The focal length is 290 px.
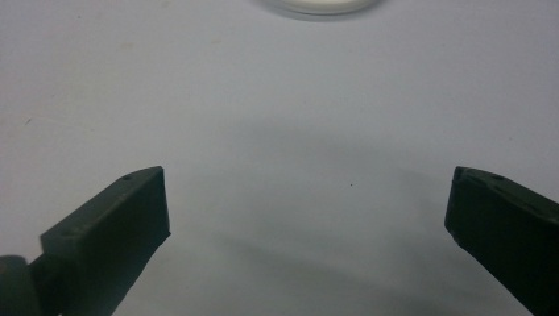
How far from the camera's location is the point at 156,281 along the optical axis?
112 mm

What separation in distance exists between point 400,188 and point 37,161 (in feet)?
0.580

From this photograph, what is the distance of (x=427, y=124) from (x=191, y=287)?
0.124 meters

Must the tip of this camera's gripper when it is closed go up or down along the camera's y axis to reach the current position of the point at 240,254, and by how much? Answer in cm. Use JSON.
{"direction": "down", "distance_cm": 3.2}

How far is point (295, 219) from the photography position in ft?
0.387

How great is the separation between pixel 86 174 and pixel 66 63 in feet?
0.288

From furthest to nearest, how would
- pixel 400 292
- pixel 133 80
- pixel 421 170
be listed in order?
pixel 133 80, pixel 421 170, pixel 400 292

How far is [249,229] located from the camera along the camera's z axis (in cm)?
11.8

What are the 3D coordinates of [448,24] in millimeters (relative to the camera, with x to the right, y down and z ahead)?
(96, -75, 160)

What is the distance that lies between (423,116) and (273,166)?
0.244 feet

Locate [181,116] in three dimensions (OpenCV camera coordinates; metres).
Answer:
(-0.051, -0.021, 0.149)

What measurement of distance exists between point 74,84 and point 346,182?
0.167 m

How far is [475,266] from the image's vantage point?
103 mm

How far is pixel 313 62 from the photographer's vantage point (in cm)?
15.7

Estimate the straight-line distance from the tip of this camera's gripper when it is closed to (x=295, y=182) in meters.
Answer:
0.014

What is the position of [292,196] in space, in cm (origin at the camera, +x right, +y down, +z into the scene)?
(0.6, 1.7, 12.3)

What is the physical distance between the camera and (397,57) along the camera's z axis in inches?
6.01

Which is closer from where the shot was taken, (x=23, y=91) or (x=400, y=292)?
(x=400, y=292)

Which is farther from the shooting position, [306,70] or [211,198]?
[306,70]

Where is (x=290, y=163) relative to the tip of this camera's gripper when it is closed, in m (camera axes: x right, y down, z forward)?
(-0.004, -0.004, 0.018)

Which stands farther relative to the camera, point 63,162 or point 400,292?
point 63,162

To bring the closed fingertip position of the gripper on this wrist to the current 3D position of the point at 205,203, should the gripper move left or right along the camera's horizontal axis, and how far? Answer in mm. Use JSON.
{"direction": "left", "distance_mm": 41}

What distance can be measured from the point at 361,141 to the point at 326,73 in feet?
0.148

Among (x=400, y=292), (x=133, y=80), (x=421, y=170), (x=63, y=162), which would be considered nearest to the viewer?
(x=400, y=292)

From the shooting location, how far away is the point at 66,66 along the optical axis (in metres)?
0.178

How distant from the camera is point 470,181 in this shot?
3.08 inches

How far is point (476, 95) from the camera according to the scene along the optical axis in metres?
0.137
